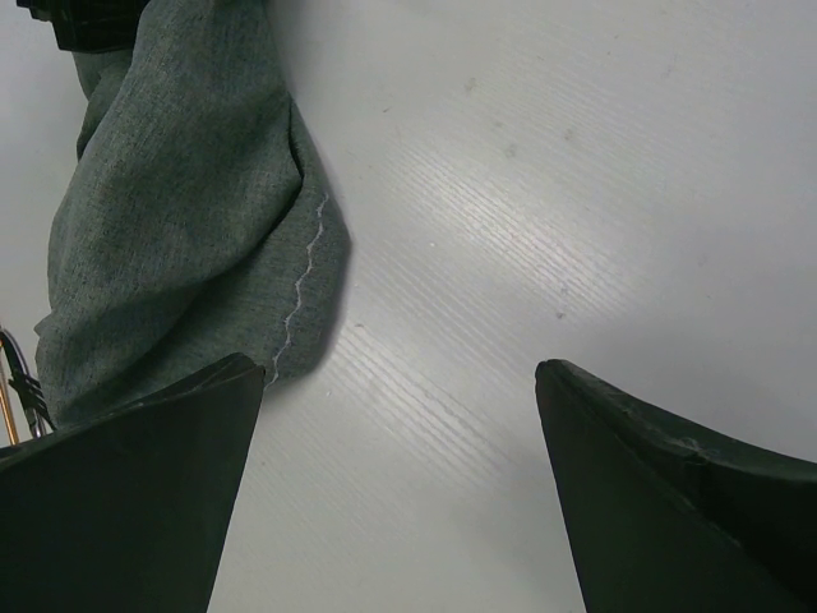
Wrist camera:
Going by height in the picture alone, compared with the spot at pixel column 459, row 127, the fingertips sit lower.
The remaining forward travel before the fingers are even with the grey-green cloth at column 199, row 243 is 12 centimeters.
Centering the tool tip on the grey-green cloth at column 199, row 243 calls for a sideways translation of 11 centimeters to the left.
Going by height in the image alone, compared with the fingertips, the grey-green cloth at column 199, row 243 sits higher.
